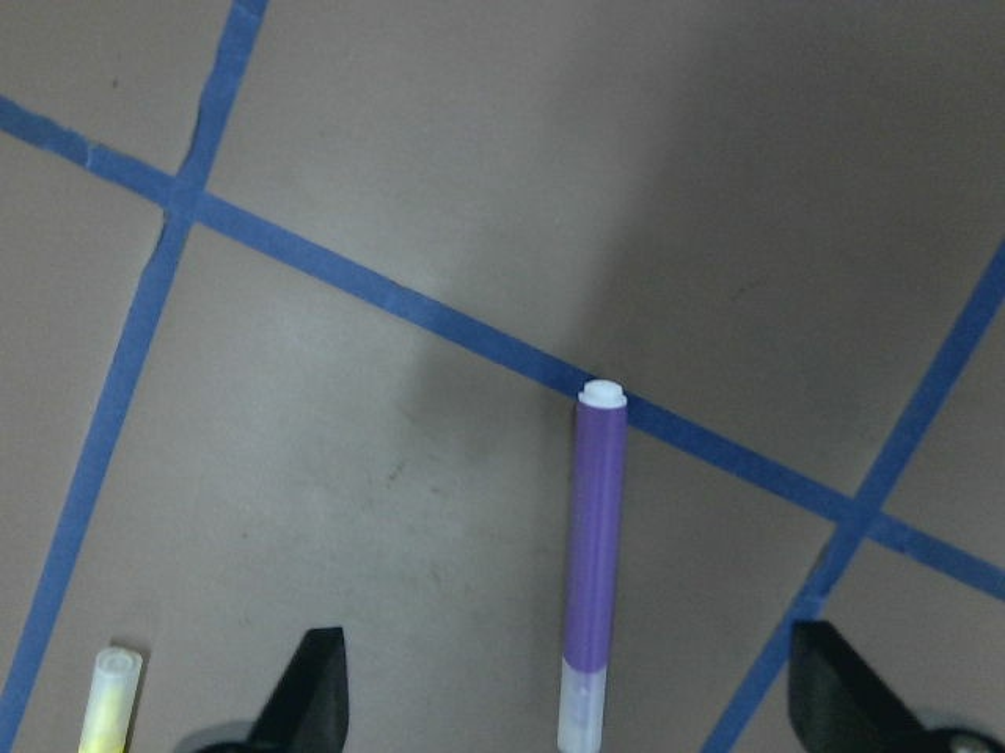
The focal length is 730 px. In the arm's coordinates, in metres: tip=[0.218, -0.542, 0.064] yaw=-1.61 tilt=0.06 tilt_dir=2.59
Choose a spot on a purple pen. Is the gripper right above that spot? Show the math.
Purple pen: at (602, 414)
Spot straight below the gripper: (554, 526)
Error right in the image ≈ 0.015 m
Error up in the image ≈ 0.038 m
Image right, in the arm's axes = (cos(yaw), sin(yaw)) = (cos(-1.61), sin(-1.61)) = (-0.039, -0.999)
Image up, in the arm's axes = (-sin(yaw), cos(yaw)) = (0.999, -0.039)
Move = error right · image right + error up · image up = 0.015 · (-0.039, -0.999) + 0.038 · (0.999, -0.039) = (0.037, -0.016) m
Goal = tip + move = (0.218, -0.542) + (0.037, -0.016) = (0.255, -0.558) m
Length of the move = √(0.037² + (-0.016)²) = 0.040 m
Lined up (within 0.02 m)? 0.040 ≥ 0.02, so no
